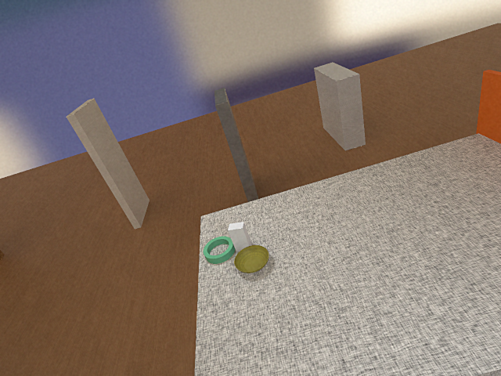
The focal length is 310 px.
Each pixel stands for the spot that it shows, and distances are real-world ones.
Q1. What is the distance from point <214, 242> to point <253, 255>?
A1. 15.9cm.

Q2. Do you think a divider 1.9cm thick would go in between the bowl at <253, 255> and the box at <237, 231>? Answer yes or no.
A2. No.

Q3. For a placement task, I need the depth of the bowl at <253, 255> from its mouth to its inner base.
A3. 2.5cm.

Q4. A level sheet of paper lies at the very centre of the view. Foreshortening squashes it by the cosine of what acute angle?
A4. 59°.

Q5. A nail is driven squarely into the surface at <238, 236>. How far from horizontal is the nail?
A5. 0°.

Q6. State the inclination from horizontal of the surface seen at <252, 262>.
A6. 1°.

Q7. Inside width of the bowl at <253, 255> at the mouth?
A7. 10.5cm.

